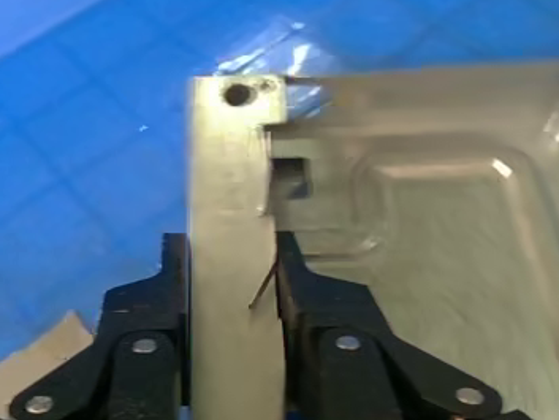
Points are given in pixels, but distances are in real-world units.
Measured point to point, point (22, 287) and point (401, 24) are 8.9in apart.
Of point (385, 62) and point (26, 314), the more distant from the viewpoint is point (385, 62).
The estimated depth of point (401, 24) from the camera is 14.3in.
